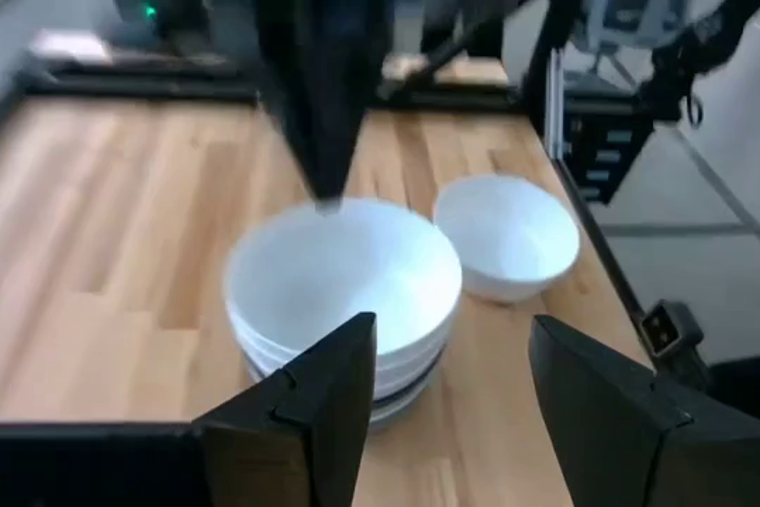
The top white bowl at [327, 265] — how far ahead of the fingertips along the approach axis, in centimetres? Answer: 23.5 cm ahead.
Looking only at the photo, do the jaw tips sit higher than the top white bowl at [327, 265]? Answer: No.
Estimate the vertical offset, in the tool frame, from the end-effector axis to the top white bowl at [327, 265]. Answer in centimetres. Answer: Shift 7.2 cm down.
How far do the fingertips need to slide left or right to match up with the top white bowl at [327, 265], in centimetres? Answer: About 8.3 cm left.
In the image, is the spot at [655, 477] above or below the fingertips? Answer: In the image, the spot at [655, 477] is below the fingertips.
